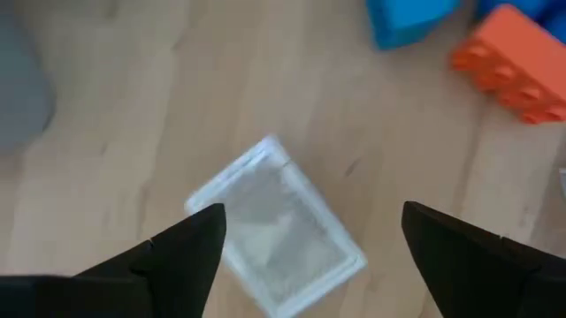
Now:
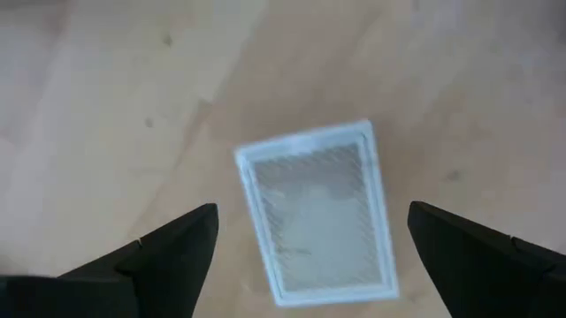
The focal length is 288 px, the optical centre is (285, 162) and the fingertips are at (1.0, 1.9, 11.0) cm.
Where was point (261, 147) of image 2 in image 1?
[203, 189]
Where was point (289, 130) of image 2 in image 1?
[218, 167]
